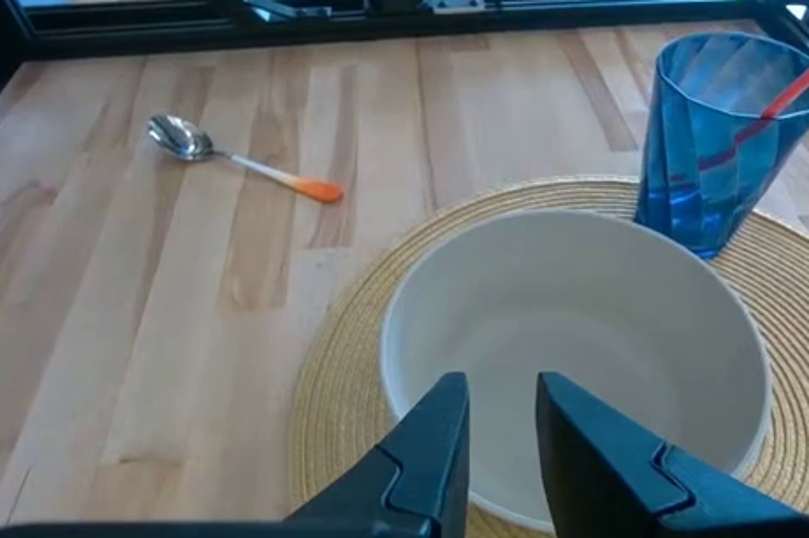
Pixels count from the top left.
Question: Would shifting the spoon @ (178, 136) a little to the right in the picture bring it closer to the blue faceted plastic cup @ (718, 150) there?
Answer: Yes

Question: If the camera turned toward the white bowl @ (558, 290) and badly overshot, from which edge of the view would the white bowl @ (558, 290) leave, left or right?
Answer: Left

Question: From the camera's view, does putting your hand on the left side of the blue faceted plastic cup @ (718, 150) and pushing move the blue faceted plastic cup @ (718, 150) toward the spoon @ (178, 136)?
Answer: No

